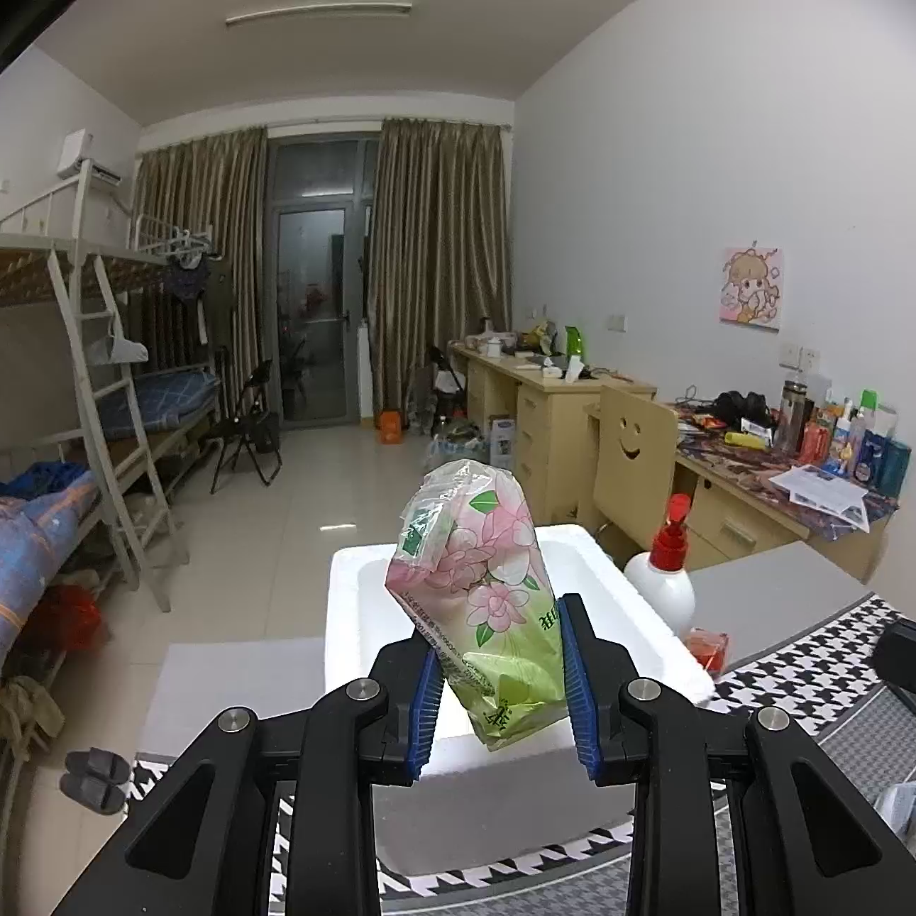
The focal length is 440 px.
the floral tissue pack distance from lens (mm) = 101
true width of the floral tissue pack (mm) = 35
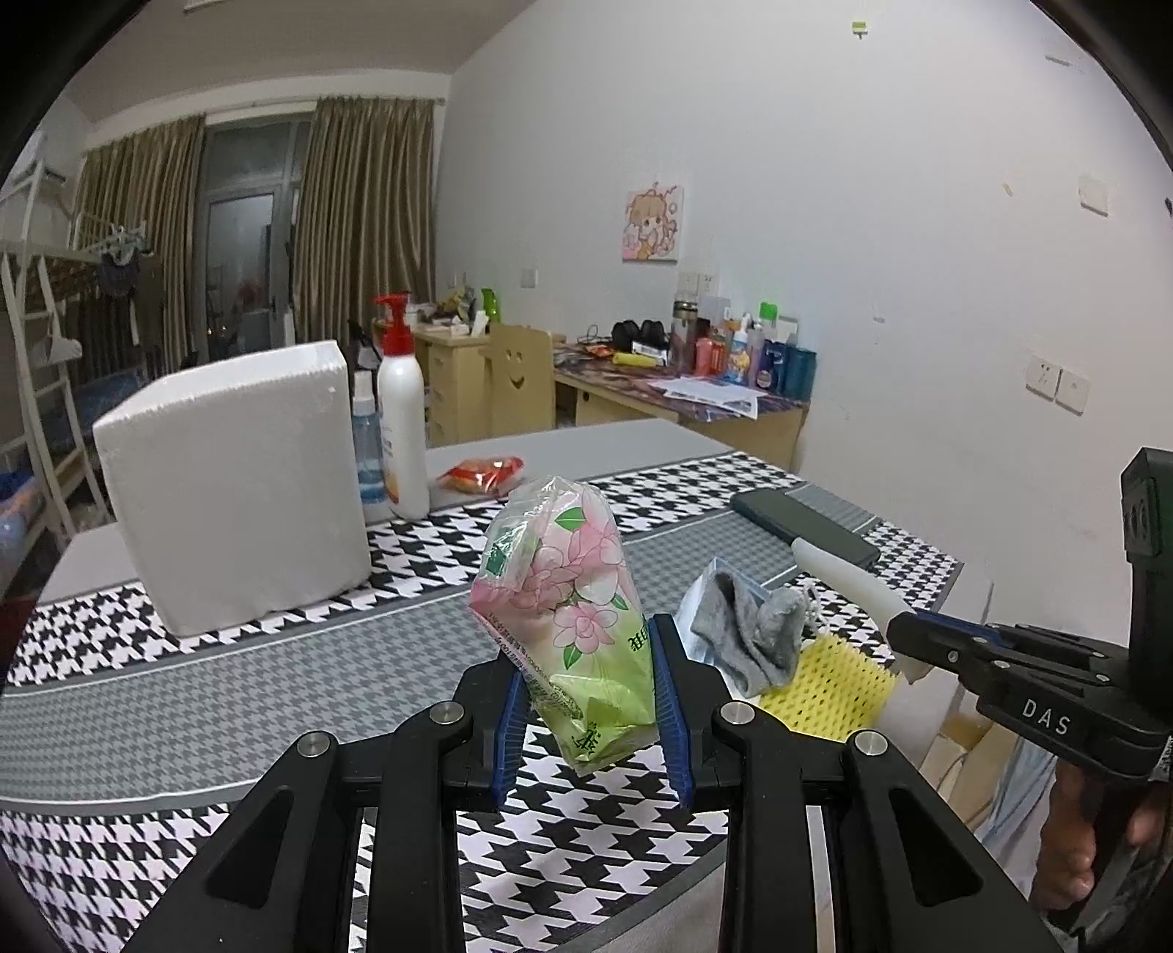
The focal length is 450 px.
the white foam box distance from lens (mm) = 205
